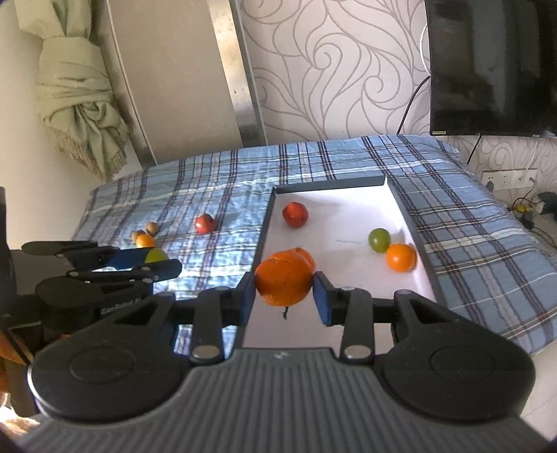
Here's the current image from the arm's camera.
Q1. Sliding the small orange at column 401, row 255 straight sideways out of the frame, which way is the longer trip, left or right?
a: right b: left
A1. b: left

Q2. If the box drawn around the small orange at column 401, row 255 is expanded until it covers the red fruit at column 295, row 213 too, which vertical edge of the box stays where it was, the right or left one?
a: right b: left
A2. a: right

